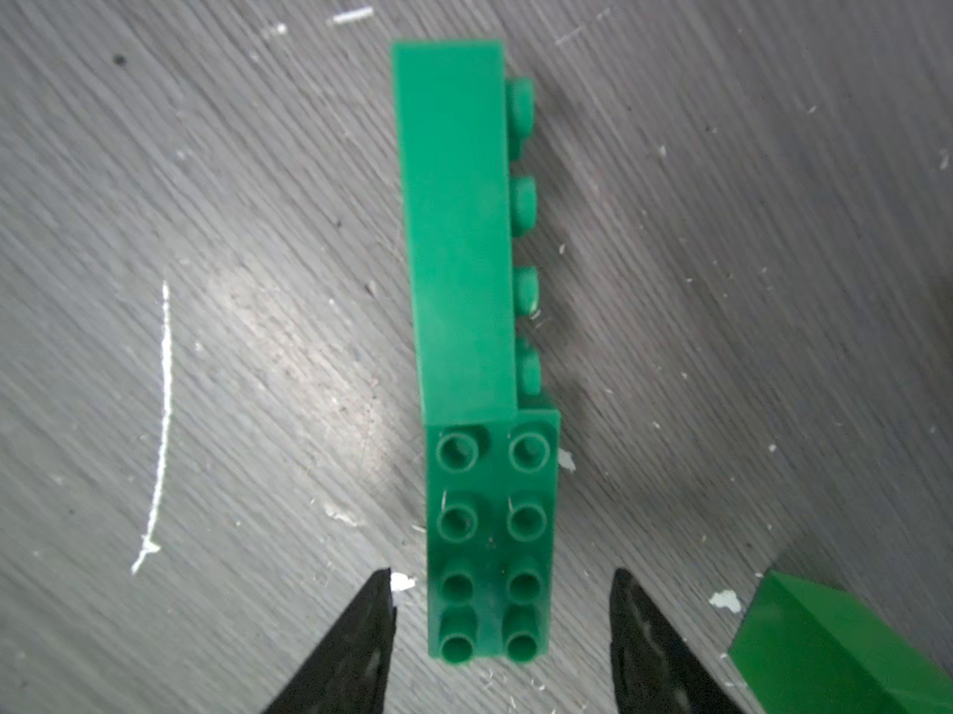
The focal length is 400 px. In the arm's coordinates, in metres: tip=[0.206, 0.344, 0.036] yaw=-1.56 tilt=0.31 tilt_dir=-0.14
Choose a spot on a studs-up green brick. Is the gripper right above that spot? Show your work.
Studs-up green brick: at (492, 537)
Where the gripper would land: (512, 588)
Error right in the picture ≈ -0.005 m
Error up in the picture ≈ 0.014 m
Picture right, in the arm's axes = (cos(yaw), sin(yaw)) = (cos(-1.56), sin(-1.56)) = (0.011, -1.000)
Picture up, in the arm's axes = (-sin(yaw), cos(yaw)) = (1.000, 0.011)
Move = error right * picture right + error up * picture up = -0.005 * (0.011, -1.000) + 0.014 * (1.000, 0.011) = (0.014, 0.005) m
Goal = tip + move = (0.206, 0.344) + (0.014, 0.005) = (0.220, 0.349) m
Length of the move = sqrt(0.014^2 + 0.005^2) = 0.015 m
Lined up (within 0.02 m)? 0.015 < 0.02, so yes
